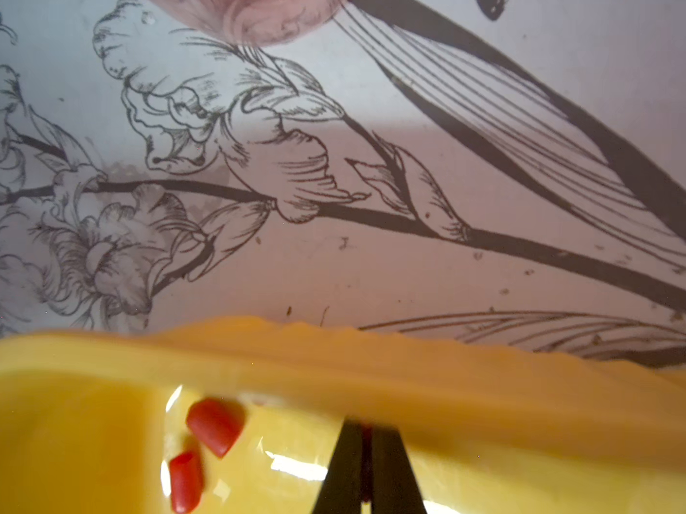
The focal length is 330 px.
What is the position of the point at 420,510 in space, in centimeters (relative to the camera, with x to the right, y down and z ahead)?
(1.5, 4.4, 6.3)

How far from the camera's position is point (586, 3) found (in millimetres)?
90

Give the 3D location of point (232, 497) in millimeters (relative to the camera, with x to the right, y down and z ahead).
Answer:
(-39, 81, 126)

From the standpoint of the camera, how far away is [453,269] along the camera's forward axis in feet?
0.344

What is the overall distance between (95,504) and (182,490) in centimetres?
2.5

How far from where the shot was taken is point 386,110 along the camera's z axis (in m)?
0.108

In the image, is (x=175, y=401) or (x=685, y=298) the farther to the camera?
(x=175, y=401)

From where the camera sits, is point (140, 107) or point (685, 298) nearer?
point (685, 298)

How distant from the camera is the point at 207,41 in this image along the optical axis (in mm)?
124

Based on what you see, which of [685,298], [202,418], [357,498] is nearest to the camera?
[357,498]

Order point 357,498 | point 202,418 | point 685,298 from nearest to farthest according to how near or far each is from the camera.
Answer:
point 357,498
point 685,298
point 202,418

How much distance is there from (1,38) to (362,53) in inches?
6.29

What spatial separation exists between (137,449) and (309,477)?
6.2 centimetres

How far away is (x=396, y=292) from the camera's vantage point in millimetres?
110

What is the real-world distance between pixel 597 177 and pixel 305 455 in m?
0.127

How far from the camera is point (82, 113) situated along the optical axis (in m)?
0.140

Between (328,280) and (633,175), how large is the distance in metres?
0.099

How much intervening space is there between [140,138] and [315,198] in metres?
0.076

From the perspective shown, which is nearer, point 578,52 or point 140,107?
point 578,52

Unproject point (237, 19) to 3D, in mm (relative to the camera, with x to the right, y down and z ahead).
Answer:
(-38, -81, 120)

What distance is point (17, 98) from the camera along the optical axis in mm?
148

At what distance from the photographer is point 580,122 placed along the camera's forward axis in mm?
93

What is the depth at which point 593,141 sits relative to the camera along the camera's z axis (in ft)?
0.302
